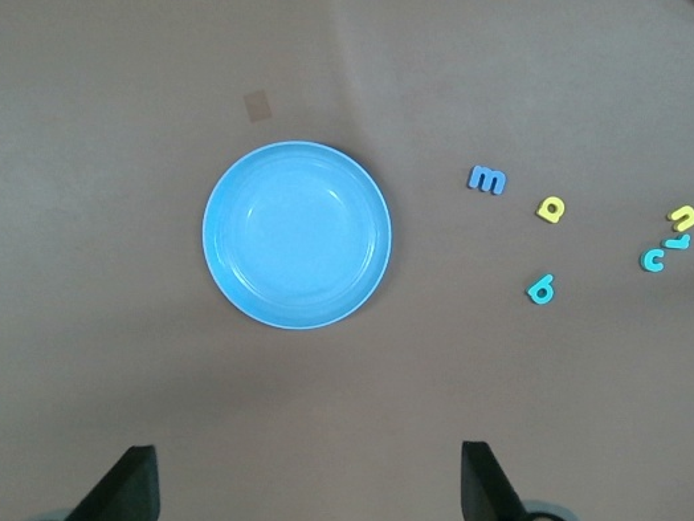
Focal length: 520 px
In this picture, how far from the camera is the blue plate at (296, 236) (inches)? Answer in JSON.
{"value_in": 22.0}
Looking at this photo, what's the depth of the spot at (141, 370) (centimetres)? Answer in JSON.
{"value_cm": 58.4}
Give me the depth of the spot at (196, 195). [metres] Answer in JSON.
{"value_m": 0.556}
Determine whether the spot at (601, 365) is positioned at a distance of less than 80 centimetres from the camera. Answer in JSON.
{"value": true}
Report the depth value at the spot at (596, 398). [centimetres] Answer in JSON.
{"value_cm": 58.7}
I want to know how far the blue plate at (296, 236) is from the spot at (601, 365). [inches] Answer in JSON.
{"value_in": 14.8}
